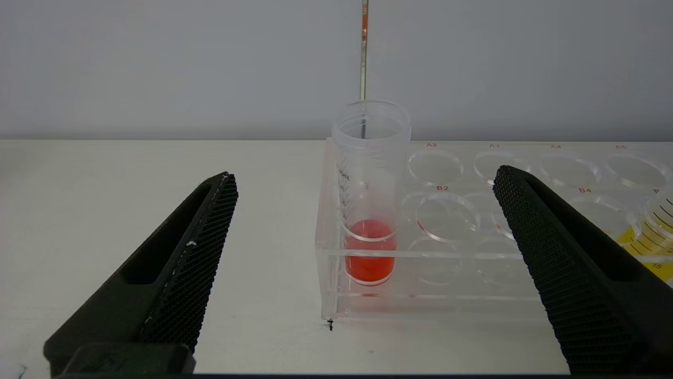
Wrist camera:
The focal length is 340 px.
### Hey, which is nearer the camera, the spot at pixel column 64, row 116 or the spot at pixel column 132, row 228? Answer in a sentence.
Comparing how far the spot at pixel column 64, row 116 and the spot at pixel column 132, row 228 are from the camera, the nearer is the spot at pixel column 132, row 228.

### Which one's further back, the spot at pixel column 332, row 52 or the spot at pixel column 250, row 135? Answer in a sentence.
Ranking the spot at pixel column 332, row 52 and the spot at pixel column 250, row 135 by depth, the farther comes out as the spot at pixel column 250, row 135.

### which one closer to camera, the spot at pixel column 88, row 283 or the spot at pixel column 457, row 65? Answer in a sentence.
In this photo, of the spot at pixel column 88, row 283 and the spot at pixel column 457, row 65, the one closer to the camera is the spot at pixel column 88, row 283.

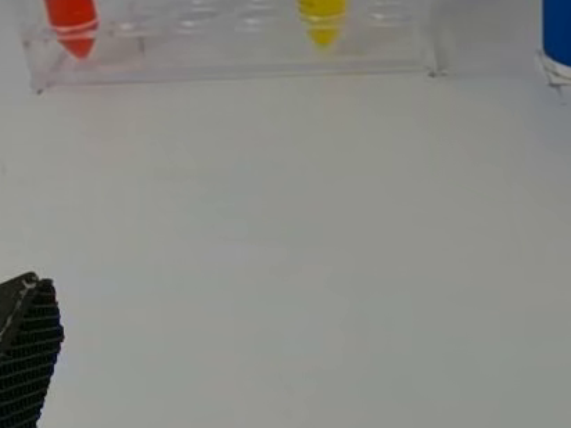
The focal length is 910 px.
### Which one's further back, the spot at pixel column 488, row 355 or the spot at pixel column 125, row 57? Answer in a sentence.
Ranking the spot at pixel column 488, row 355 and the spot at pixel column 125, row 57 by depth, the farther comes out as the spot at pixel column 125, row 57.

